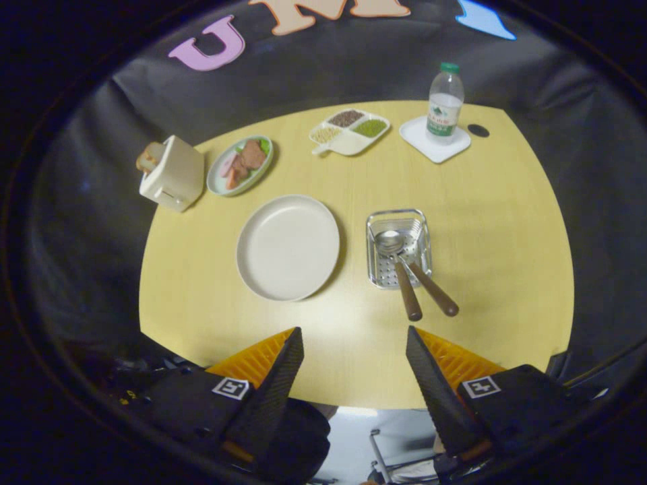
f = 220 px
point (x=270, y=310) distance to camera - 14.8 inches
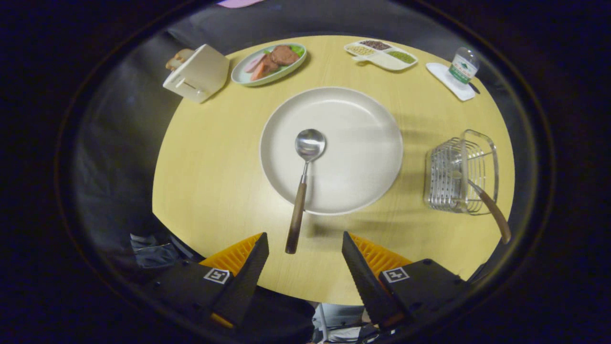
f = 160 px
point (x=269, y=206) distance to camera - 9.6 inches
